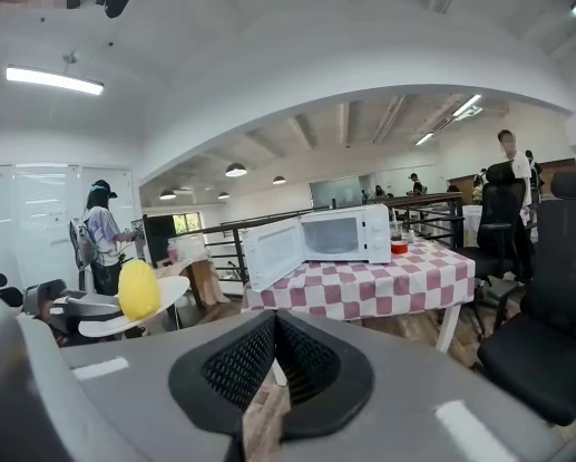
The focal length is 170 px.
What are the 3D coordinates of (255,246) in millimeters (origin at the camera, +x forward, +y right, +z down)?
(623, -121, 57)

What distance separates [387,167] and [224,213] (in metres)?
5.893

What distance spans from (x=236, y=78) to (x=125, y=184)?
8.583 ft

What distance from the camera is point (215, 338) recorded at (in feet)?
0.233

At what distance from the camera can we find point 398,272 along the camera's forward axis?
0.602 meters

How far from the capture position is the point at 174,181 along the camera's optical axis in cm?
456.9

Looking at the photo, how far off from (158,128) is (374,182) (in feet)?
20.318

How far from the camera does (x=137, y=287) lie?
12.3cm

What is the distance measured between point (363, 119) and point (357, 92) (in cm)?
349.0

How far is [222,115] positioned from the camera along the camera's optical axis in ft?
5.875

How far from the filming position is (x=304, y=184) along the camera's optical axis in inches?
225.35

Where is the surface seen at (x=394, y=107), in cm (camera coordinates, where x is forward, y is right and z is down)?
(325.3, 271.5, -301.9)

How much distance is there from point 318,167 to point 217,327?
6144 millimetres

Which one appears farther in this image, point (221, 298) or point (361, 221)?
point (221, 298)

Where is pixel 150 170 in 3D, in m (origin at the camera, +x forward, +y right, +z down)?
(2.346, -2.414, -1.065)

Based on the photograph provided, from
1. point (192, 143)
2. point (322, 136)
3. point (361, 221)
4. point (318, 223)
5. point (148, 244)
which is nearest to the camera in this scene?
point (361, 221)

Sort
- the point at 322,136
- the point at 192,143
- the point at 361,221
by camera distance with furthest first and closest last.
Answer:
the point at 322,136 > the point at 192,143 > the point at 361,221

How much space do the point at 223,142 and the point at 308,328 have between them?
2.471 m

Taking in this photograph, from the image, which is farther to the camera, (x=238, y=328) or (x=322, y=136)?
(x=322, y=136)

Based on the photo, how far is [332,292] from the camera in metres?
0.645

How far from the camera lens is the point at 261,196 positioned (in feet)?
19.420

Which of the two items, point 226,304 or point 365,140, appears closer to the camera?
point 226,304

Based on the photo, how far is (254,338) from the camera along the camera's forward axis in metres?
0.083
